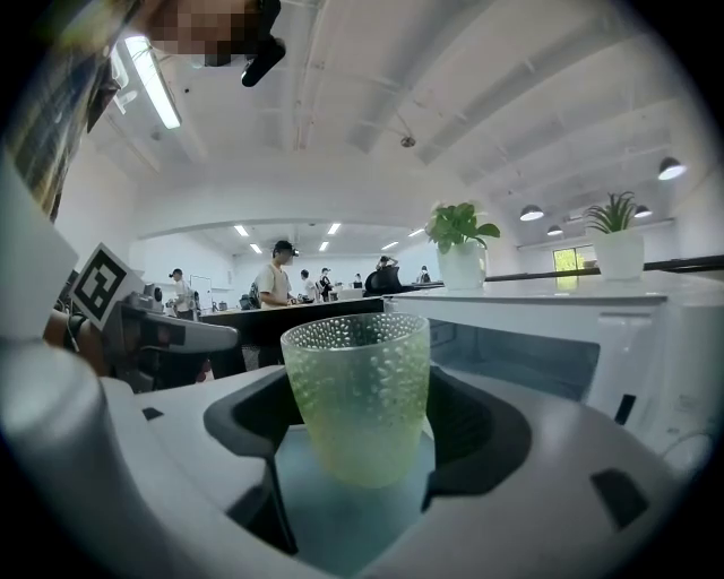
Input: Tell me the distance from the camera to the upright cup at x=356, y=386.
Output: Roughly 0.07 metres
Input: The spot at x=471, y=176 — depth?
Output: Roughly 3.13 metres
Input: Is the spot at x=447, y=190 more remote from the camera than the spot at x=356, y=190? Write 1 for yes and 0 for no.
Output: 1
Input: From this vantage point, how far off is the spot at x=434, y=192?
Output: Roughly 3.29 metres
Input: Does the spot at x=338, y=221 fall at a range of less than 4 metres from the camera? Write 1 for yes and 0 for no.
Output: 1
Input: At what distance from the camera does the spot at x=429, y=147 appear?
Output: Roughly 2.60 metres
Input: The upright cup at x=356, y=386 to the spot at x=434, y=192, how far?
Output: Roughly 4.14 metres
